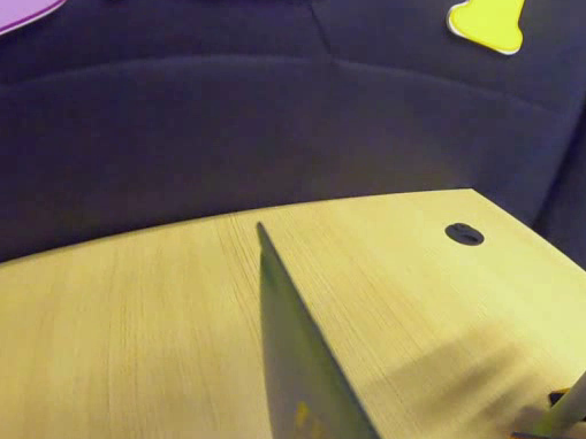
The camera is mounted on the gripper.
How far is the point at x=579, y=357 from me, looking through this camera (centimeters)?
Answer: 28.7
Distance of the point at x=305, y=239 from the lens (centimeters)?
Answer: 40.2
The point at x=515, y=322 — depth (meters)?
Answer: 0.325
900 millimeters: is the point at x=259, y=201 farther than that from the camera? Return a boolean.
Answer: False
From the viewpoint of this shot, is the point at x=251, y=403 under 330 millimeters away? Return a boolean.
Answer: True
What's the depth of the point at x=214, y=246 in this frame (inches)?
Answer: 14.9
